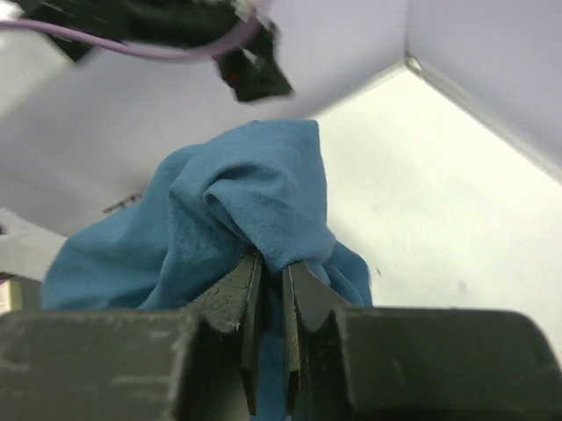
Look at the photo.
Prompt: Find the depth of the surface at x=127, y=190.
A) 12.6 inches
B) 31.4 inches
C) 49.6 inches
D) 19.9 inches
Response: B

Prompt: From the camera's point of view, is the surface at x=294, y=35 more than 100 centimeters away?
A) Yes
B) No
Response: B

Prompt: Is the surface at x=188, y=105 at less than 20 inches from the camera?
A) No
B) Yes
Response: A

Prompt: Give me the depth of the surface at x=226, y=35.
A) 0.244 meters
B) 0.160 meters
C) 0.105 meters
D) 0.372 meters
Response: D

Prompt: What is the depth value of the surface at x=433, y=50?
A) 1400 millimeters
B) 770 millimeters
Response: B

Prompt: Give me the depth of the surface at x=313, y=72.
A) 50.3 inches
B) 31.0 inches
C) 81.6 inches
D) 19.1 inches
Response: B

